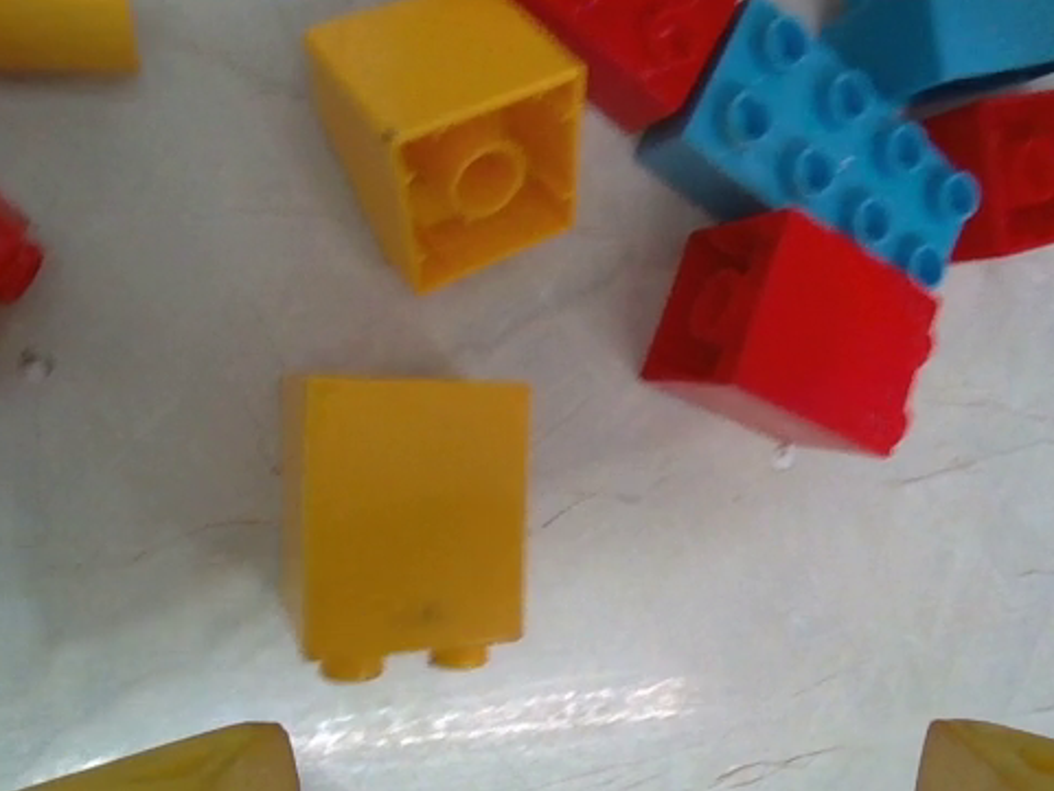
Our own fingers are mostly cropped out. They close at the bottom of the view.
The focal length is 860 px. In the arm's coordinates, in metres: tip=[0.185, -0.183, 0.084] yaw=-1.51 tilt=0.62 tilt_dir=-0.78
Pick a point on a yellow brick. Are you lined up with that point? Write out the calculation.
Yellow brick: pixel (408, 518)
Spot straight below the gripper: (475, 663)
Error right in the image ≈ -0.012 m
Error up in the image ≈ 0.024 m
Image right, in the arm's axes = (cos(yaw), sin(yaw)) = (cos(-1.51), sin(-1.51)) = (0.061, -0.998)
Image up, in the arm's axes = (-sin(yaw), cos(yaw)) = (0.998, 0.061)
Move = error right × image right + error up × image up = -0.012 × (0.061, -0.998) + 0.024 × (0.998, 0.061) = (0.023, 0.013) m
Target = tip + move = (0.185, -0.183) + (0.023, 0.013) = (0.208, -0.170) m
Length of the move = √(0.023² + 0.013²) = 0.026 m
Lined up (within 0.02 m)? 0.026 ≥ 0.02, so no
